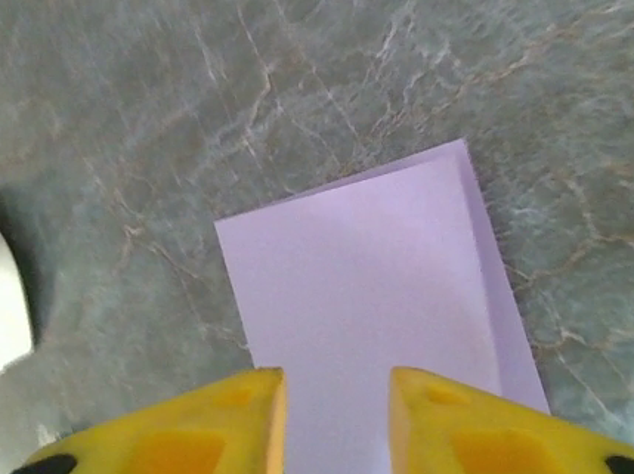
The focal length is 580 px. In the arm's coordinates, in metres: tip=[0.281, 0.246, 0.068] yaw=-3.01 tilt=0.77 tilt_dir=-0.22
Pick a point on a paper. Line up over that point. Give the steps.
Paper: at (365, 275)
Going straight down, the gripper lands at: (491, 298)
Error right in the image ≈ -0.036 m
Error up in the image ≈ -0.003 m
Image right, in the arm's axes = (cos(yaw), sin(yaw)) = (cos(-3.01), sin(-3.01)) = (-0.991, -0.131)
Image up, in the arm's axes = (-sin(yaw), cos(yaw)) = (0.131, -0.991)
Move = error right · image right + error up · image up = -0.036 · (-0.991, -0.131) + (-0.003) · (0.131, -0.991) = (0.035, 0.008) m
Target = tip + move = (0.281, 0.246) + (0.035, 0.008) = (0.316, 0.254) m
Length of the move = √(0.035² + 0.008²) = 0.036 m
Lined up before the move (within 0.02 m)? 0.036 ≥ 0.02, so no
